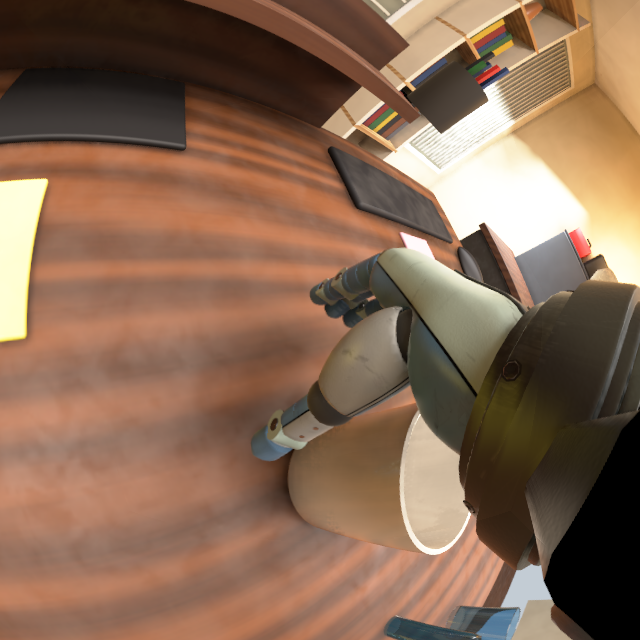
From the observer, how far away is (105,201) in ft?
0.494

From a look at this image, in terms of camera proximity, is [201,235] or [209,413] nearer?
[209,413]

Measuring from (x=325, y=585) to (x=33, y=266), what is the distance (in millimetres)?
295

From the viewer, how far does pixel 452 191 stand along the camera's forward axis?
8.255ft

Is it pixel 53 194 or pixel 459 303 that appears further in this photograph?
pixel 53 194

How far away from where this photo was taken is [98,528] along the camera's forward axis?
8.5 cm

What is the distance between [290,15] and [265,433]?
340mm

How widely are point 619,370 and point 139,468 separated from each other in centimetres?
18.3

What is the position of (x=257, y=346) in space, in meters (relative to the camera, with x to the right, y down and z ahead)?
(-0.044, 0.019, 0.196)

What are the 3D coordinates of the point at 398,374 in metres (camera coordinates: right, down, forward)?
(0.022, 0.015, 0.076)

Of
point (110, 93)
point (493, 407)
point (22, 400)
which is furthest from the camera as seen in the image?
point (110, 93)

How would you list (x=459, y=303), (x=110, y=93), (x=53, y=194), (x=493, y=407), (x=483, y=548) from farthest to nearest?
(x=483, y=548) > (x=110, y=93) > (x=53, y=194) > (x=459, y=303) > (x=493, y=407)

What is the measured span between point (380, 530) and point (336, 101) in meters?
0.527

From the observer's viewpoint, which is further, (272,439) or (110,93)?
(110,93)

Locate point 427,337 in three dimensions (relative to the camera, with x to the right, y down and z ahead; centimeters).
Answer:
(2.6, 0.4, 6.4)

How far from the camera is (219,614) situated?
9.7cm

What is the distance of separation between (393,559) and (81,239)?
36.1cm

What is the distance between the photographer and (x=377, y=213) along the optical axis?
0.391 metres

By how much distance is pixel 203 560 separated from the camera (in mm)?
112

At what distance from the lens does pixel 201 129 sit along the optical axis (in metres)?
0.237

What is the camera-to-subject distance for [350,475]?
12.7 cm

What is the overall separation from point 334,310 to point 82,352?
15.9 cm

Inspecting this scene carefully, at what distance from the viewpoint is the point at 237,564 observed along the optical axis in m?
0.122
